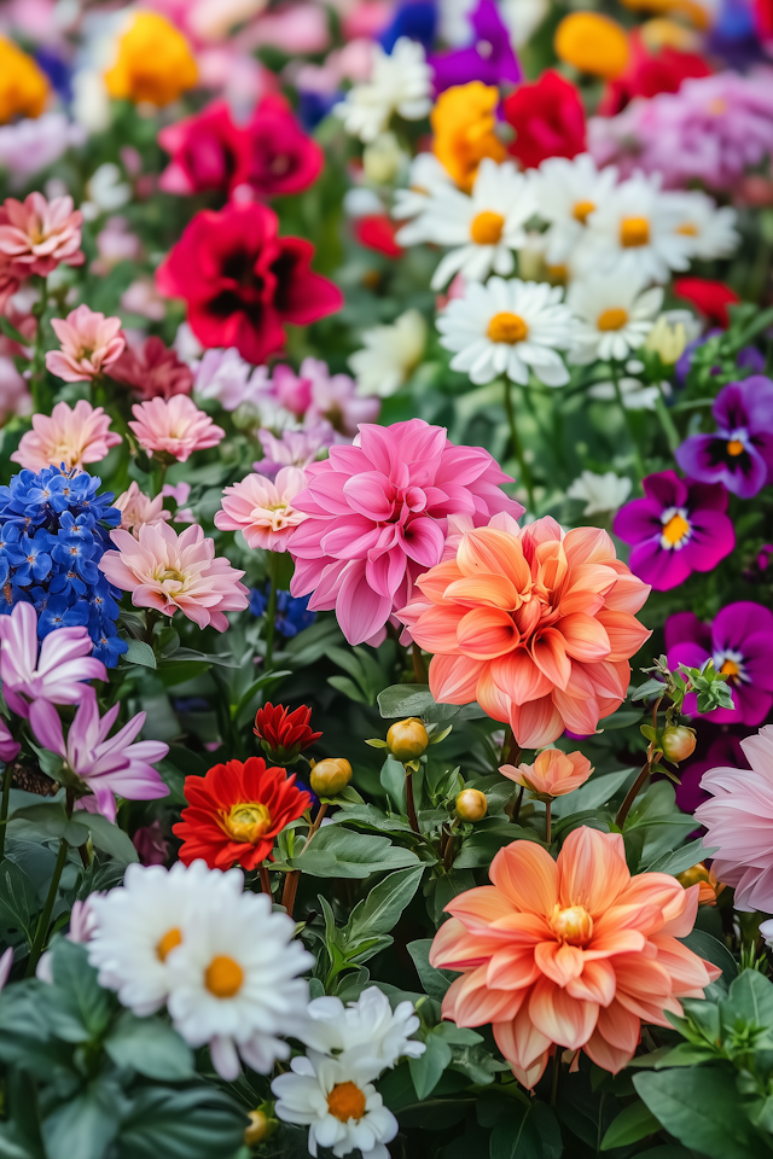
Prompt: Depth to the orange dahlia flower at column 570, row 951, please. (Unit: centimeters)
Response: ~50.7 centimeters

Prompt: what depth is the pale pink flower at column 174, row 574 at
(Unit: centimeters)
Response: ~58.3 centimeters

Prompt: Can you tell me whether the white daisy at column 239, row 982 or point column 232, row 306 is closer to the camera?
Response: the white daisy at column 239, row 982

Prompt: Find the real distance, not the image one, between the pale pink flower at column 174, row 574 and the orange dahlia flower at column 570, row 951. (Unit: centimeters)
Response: ~21.9 centimeters

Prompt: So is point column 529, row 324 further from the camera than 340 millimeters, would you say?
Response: yep

